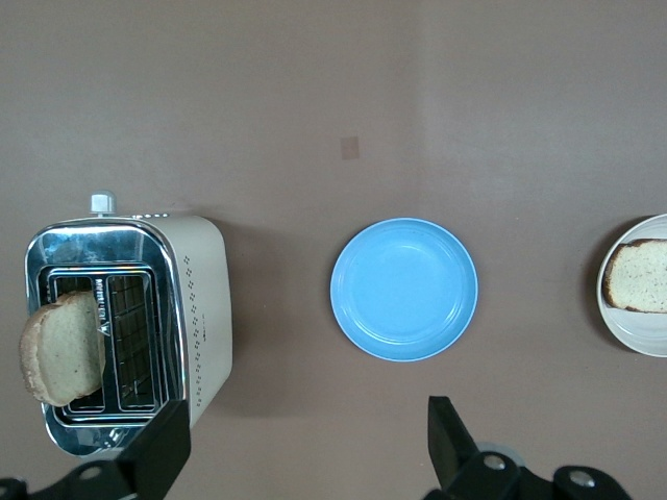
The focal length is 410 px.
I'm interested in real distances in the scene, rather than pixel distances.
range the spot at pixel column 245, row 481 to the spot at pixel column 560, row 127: 68.3 centimetres
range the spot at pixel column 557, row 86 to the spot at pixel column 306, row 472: 65.2 centimetres
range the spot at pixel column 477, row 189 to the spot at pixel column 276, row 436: 46.2 centimetres
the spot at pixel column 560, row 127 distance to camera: 53.8 centimetres
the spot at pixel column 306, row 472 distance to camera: 60.6 centimetres
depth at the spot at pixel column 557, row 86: 53.2 centimetres
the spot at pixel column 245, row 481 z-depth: 61.1 centimetres
